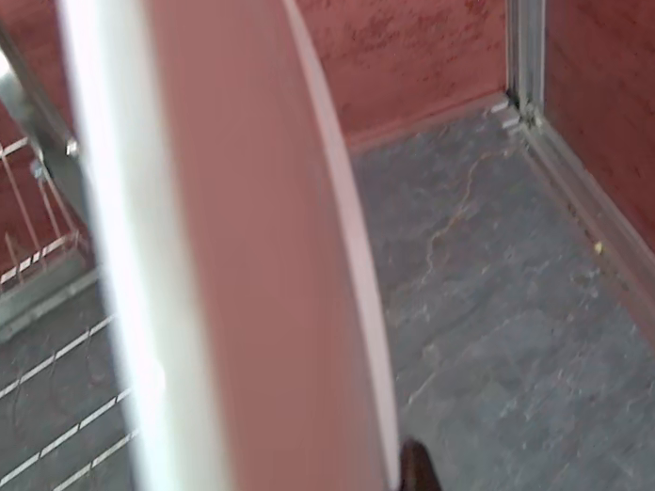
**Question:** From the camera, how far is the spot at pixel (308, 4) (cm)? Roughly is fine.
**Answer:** About 62 centimetres

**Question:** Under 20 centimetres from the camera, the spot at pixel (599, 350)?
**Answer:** No

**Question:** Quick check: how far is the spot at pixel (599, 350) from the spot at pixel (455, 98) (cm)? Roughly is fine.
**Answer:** About 34 centimetres

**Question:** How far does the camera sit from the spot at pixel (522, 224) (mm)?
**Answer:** About 645 millimetres

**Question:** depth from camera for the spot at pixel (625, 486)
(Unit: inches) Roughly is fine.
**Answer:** About 20 inches

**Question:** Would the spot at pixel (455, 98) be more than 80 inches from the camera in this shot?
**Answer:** No

